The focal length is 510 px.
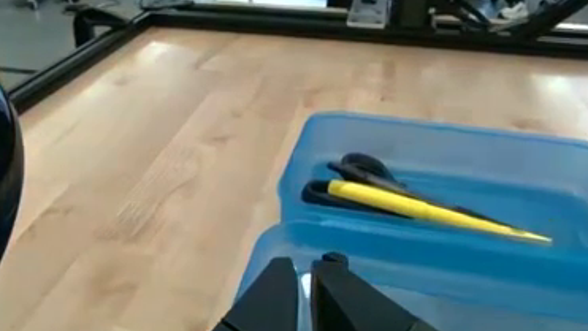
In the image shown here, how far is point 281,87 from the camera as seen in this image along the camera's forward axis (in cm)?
56.7

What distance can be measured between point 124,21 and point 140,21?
3.2cm

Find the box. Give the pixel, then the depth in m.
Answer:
[466, 317], 0.280 m

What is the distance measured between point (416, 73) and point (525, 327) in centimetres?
38.9

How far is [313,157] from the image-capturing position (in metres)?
0.400

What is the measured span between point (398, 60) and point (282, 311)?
1.993 ft

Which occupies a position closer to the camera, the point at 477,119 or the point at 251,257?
the point at 251,257

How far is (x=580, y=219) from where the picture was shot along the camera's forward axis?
0.366 meters

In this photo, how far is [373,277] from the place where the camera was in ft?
0.969

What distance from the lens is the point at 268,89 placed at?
1.841 ft

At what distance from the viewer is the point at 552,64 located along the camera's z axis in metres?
0.654

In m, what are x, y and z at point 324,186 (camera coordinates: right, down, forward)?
(0.021, 0.015, 0.370)

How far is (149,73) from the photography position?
1.959 ft

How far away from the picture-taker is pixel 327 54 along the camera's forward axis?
2.188 ft

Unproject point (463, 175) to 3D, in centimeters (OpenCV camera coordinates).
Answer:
(12.9, 0.8, 40.8)

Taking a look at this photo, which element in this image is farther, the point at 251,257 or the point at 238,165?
the point at 238,165

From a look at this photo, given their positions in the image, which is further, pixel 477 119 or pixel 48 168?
pixel 477 119

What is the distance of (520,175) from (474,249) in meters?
0.143
